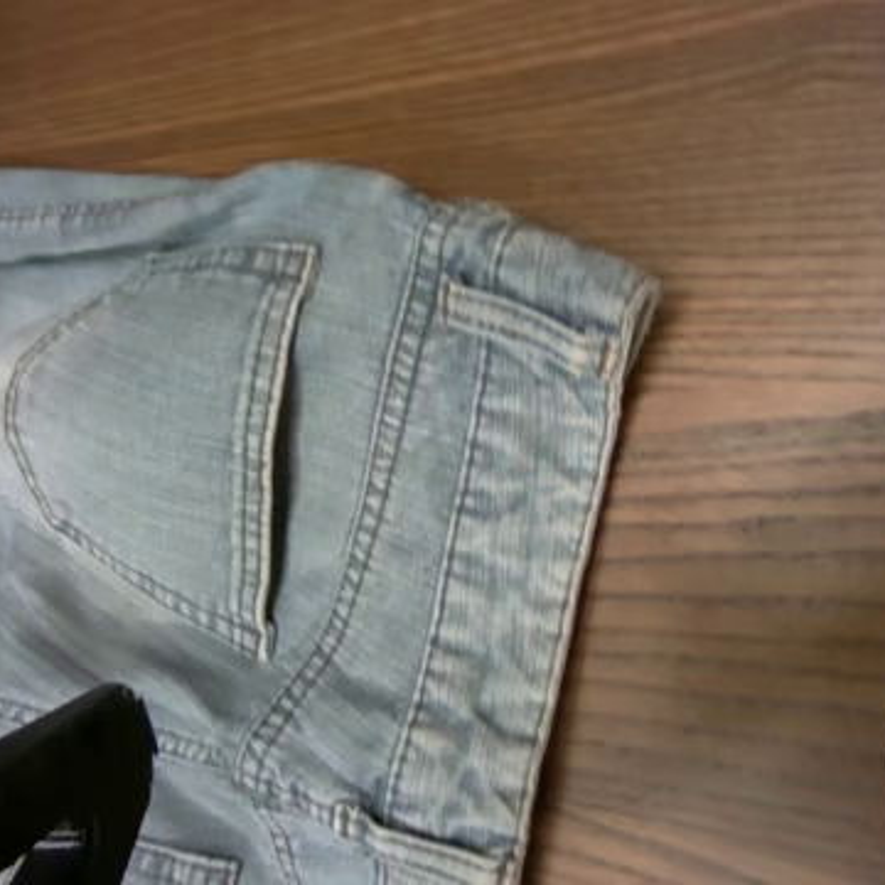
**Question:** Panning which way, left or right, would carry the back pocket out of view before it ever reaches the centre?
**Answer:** right

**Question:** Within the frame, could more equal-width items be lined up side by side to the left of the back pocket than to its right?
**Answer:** no

